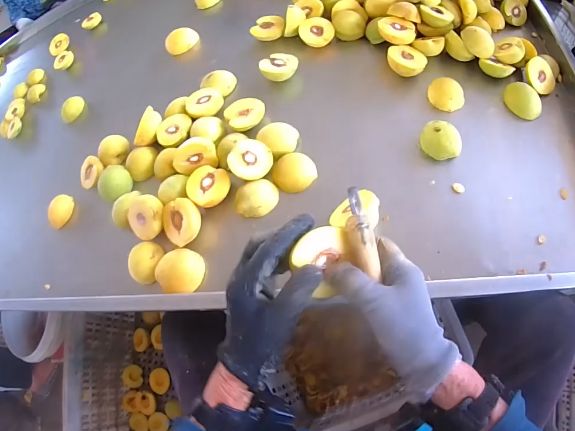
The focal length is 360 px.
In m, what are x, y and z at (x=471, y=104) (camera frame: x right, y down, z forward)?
(0.297, -0.198, 0.530)

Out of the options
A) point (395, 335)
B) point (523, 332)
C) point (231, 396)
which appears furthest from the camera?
point (523, 332)

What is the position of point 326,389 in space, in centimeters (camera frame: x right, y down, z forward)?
(8.1, 38.3, 73.0)

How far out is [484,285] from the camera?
37.4cm

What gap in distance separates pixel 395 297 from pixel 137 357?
869mm

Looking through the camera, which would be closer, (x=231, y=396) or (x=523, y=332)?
(x=231, y=396)

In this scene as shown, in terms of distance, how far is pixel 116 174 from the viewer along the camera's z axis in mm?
574

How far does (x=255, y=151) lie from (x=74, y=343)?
598 mm

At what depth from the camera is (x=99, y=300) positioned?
468 mm

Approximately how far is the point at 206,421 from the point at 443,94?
0.550 meters

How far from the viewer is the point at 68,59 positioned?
2.647 feet

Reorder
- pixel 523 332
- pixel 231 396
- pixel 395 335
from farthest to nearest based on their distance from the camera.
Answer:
1. pixel 523 332
2. pixel 231 396
3. pixel 395 335

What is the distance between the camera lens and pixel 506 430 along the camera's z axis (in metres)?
0.231

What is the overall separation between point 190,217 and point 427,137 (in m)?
0.359

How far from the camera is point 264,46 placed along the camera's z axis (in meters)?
0.689

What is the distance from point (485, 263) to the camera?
0.428 m

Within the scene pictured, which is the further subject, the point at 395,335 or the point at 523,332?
the point at 523,332

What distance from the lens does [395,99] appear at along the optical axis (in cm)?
56.9

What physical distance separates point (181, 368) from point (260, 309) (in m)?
0.258

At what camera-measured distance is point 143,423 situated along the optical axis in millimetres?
799

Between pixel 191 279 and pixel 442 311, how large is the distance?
0.393 m

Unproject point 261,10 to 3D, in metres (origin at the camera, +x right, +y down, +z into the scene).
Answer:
(-0.073, -0.484, 0.751)
